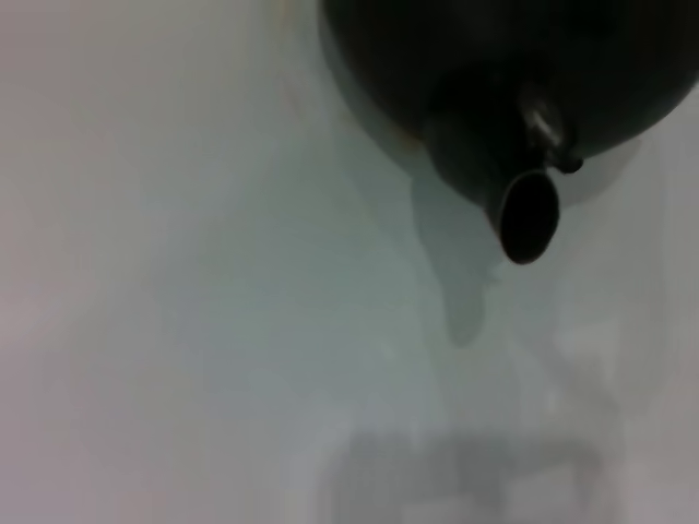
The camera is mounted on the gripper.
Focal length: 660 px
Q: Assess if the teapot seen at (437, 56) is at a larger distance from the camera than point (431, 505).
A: No
